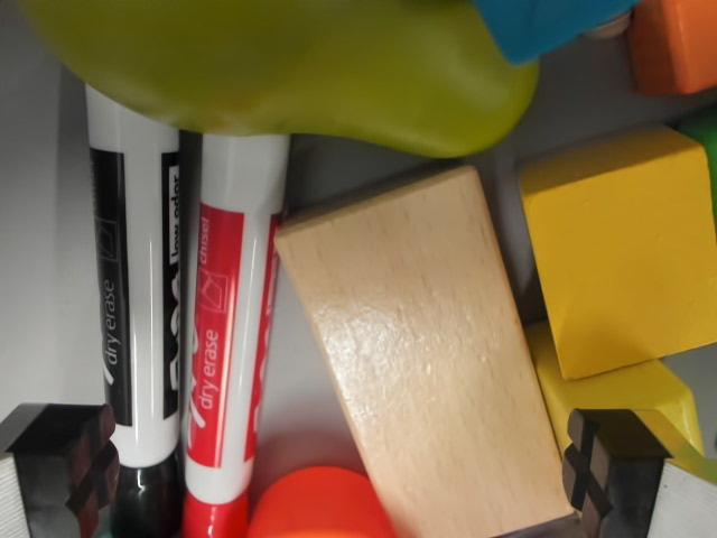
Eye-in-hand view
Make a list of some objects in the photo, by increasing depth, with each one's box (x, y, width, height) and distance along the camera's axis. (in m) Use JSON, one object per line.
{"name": "blue block", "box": [474, 0, 166, 64], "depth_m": 0.073}
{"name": "green object", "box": [18, 0, 520, 157], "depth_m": 0.093}
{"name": "yellow block", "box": [521, 127, 196, 252], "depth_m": 0.107}
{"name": "orange block", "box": [628, 0, 89, 95], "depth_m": 0.108}
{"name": "yellow block", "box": [525, 323, 179, 131], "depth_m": 0.110}
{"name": "red dry erase marker", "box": [183, 136, 106, 402], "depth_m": 0.120}
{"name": "natural wooden block", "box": [276, 168, 295, 370], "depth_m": 0.122}
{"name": "orange block", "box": [248, 467, 149, 71], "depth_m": 0.139}

